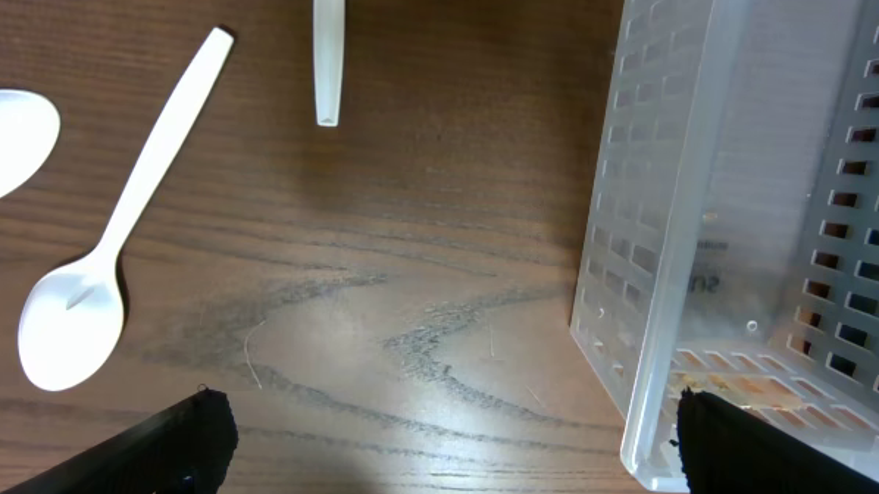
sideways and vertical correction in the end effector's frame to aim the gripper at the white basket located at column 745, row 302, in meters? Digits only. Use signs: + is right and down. 0.140, 0.049
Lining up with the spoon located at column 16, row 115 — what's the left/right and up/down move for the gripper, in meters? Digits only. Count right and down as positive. -0.163, -0.039
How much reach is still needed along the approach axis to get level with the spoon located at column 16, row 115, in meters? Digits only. 0.110
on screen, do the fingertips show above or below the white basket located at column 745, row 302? below
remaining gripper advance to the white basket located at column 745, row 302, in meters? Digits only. 0.120
